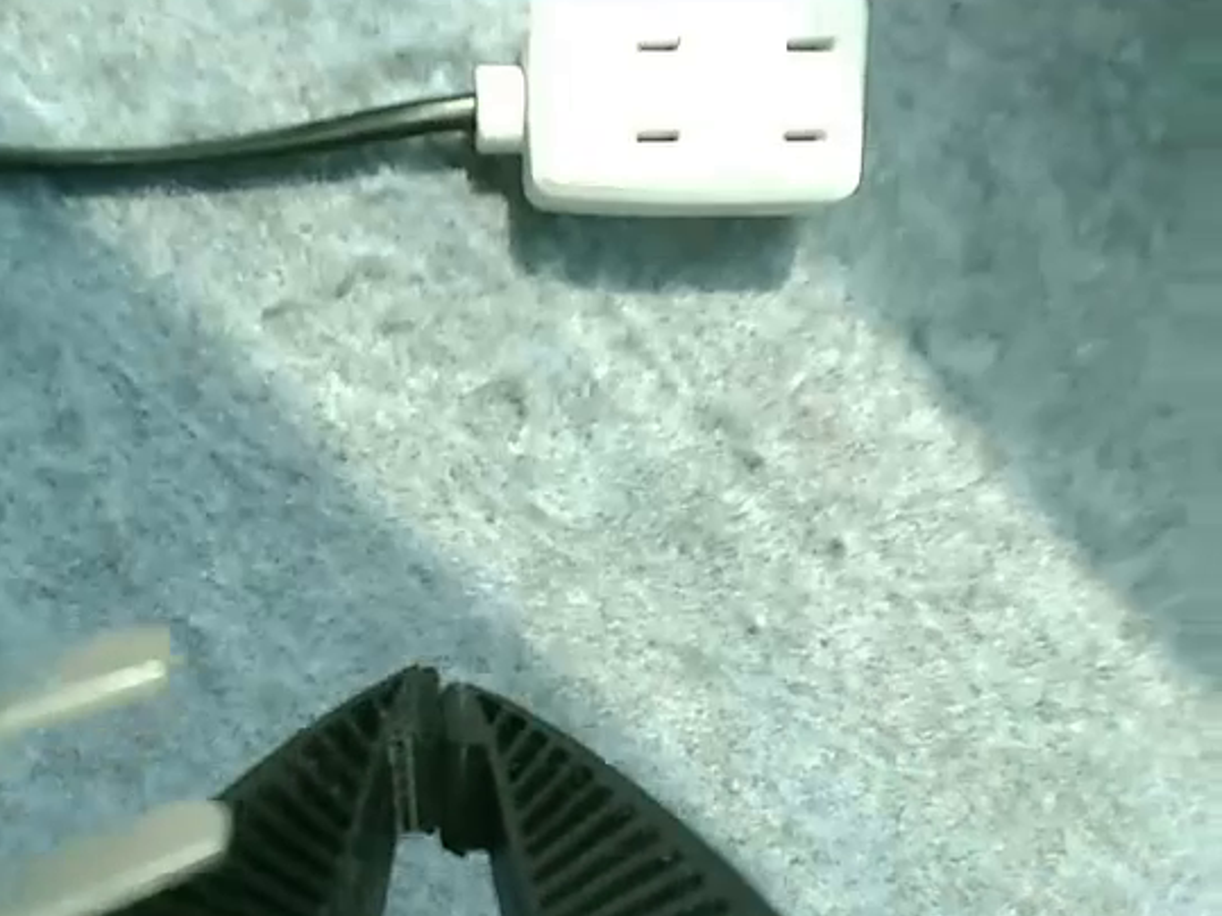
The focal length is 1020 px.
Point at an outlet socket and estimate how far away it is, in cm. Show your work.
Position in the image: (697, 98)
Edges: (477, 97), (864, 97)
Span in the image = 864 - 477 = 387 px
Actual span ≈ 5.8 cm
Distance from the camera = focal length · actual span / span in the image = 1020 · 5.8 / 387 = 15.3 cm
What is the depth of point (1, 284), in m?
0.16
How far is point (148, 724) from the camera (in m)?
0.17
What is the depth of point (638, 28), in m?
0.15
